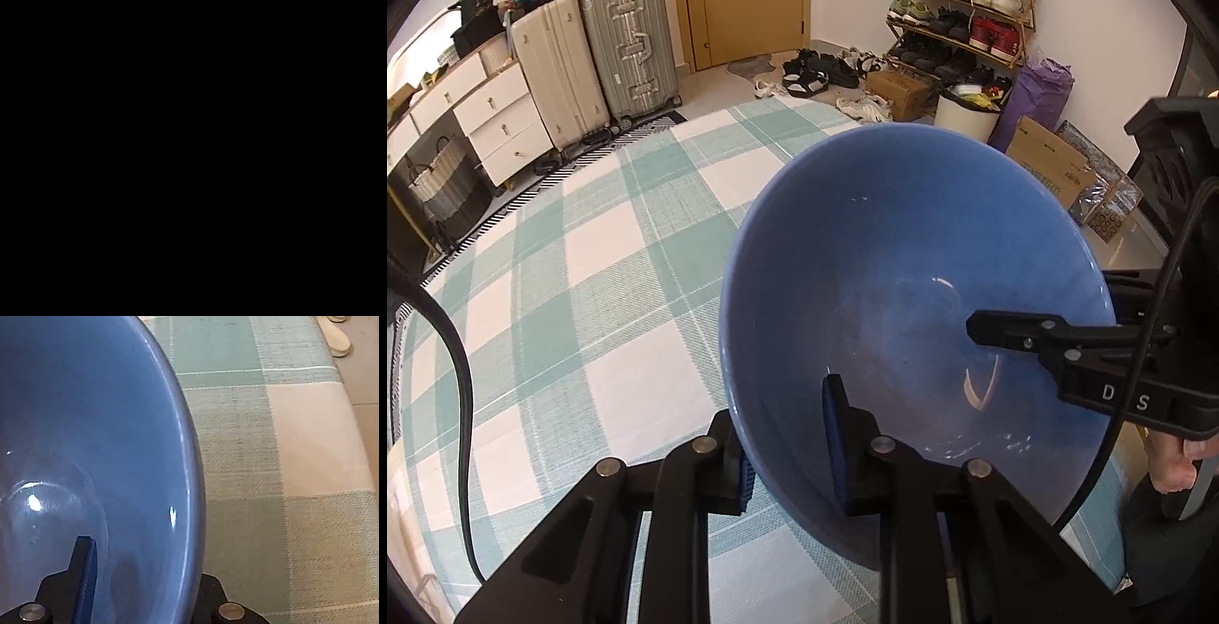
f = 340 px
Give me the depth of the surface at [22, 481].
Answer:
15.6 cm
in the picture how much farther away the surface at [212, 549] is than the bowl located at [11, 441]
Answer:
2.8 cm
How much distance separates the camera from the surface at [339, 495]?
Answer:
18.9 cm
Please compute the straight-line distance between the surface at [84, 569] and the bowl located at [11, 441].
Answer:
9.5 cm
